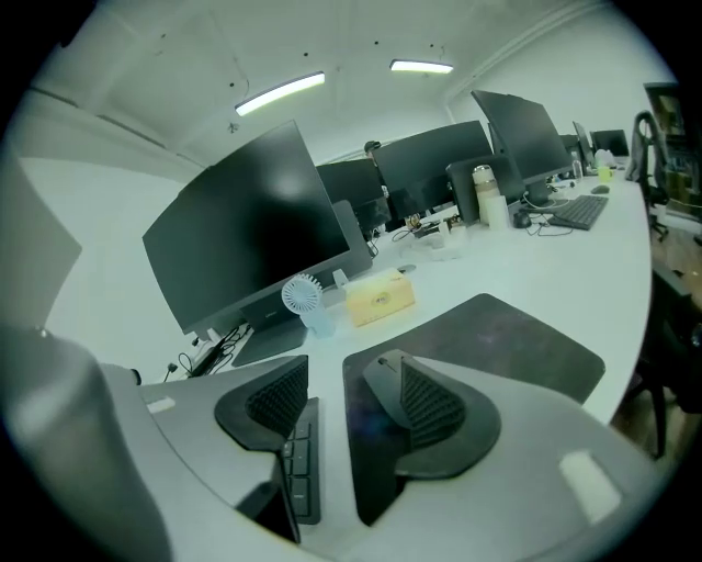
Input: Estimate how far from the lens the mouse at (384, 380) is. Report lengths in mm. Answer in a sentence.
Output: Seen from the camera, the mouse at (384, 380) lies at a depth of 156mm.
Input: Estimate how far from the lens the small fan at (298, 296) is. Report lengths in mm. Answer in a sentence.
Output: Seen from the camera, the small fan at (298, 296) lies at a depth of 286mm.
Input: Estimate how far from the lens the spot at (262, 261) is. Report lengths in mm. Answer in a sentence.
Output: Seen from the camera, the spot at (262, 261) lies at a depth of 316mm.
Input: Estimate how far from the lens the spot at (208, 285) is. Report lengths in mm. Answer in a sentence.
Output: Seen from the camera, the spot at (208, 285) lies at a depth of 317mm.
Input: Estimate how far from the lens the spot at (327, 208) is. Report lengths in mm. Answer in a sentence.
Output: Seen from the camera, the spot at (327, 208) lies at a depth of 305mm.
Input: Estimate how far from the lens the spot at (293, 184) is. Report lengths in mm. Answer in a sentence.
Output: Seen from the camera, the spot at (293, 184) lies at a depth of 287mm.
